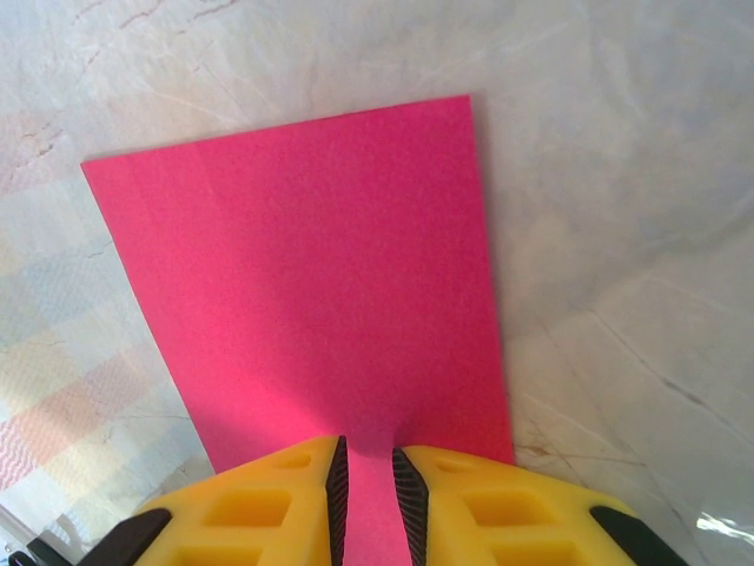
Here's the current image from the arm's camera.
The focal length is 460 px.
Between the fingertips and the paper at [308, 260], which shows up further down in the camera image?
The fingertips
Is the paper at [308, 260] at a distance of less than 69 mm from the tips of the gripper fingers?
Yes
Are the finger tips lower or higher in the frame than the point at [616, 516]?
Higher
